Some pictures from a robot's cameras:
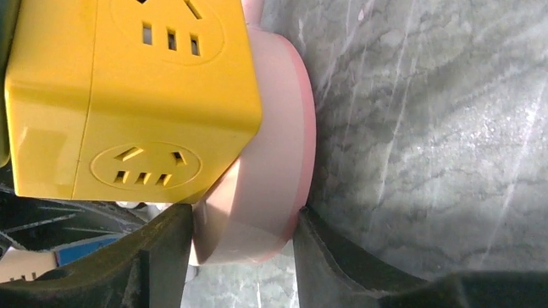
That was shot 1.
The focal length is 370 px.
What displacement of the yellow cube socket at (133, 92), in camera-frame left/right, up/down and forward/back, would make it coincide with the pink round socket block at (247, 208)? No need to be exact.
Right by 3 centimeters; down by 3 centimeters; forward by 3 centimeters
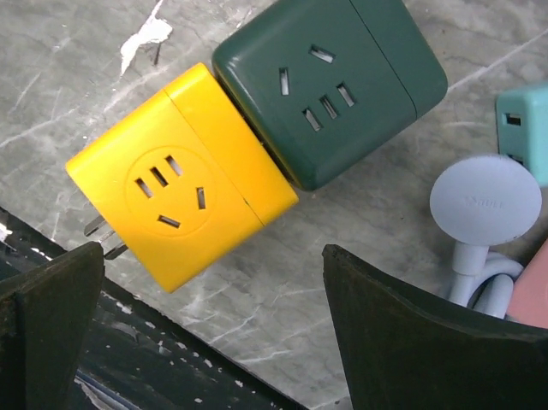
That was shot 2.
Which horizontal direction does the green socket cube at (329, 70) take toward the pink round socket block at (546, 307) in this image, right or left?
Right
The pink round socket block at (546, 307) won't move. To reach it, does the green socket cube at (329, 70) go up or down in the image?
Down
